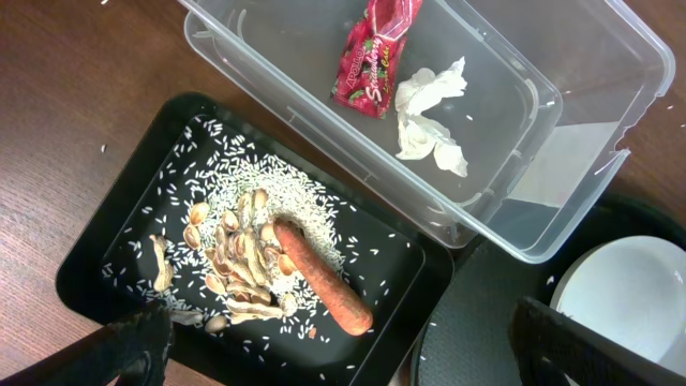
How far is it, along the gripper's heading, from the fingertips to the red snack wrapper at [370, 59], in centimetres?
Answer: Close to 24.6 cm.
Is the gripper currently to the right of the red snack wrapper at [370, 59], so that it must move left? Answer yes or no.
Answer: no
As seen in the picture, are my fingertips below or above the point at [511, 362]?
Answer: In the picture, the fingertips are above the point at [511, 362].
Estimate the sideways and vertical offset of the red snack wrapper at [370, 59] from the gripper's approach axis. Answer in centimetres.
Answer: Move the gripper 2.3 cm right and 4.5 cm up.
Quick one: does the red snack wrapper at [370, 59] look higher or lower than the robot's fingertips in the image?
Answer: In the image, the red snack wrapper at [370, 59] appears higher than the robot's fingertips.
